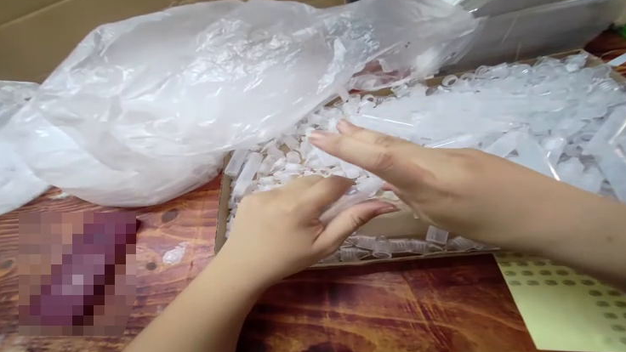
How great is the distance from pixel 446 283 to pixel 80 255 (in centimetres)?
45.0

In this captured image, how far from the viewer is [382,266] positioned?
26.3 cm

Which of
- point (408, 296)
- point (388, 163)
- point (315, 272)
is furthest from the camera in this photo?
point (315, 272)

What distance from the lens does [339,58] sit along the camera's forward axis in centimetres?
22.8

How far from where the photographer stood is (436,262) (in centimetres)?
25.8

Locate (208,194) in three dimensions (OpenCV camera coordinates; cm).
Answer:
(-14.1, 3.3, 35.6)

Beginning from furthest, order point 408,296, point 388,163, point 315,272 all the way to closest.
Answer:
1. point 315,272
2. point 408,296
3. point 388,163

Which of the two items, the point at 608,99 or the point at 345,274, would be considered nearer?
the point at 345,274

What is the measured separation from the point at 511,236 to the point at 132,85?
27.4 centimetres

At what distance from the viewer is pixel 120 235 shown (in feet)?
1.130

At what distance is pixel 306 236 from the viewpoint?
181 mm

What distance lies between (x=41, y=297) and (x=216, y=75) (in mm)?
376

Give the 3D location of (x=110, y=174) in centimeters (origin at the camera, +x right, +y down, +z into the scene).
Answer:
(-23.0, -0.3, 29.0)

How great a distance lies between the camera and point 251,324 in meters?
0.249

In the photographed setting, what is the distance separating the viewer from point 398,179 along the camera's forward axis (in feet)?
0.490

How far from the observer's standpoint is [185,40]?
0.218 m

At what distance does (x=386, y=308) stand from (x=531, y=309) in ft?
0.364

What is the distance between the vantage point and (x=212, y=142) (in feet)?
0.721

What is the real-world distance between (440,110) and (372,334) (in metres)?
0.288

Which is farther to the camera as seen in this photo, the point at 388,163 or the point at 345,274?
the point at 345,274

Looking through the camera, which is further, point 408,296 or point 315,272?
point 315,272

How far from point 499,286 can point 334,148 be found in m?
0.221

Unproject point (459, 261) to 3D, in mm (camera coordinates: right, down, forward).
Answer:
(133, 103, 255)
